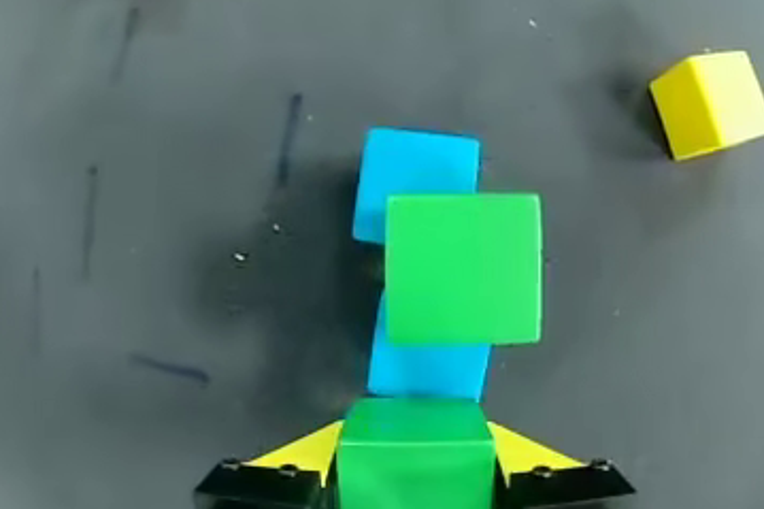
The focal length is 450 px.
(1) To bring the yellow cube at (707,99) to the green cube at (462,254), should the robot move it toward the left or the right side of the image?
Solution: left
(2) which way does the yellow cube at (707,99) move in the image to get to the green cube at (462,254), up or down?
Solution: down
(3) Does the green cube at (462,254) come in wider than 4cm?
Solution: no
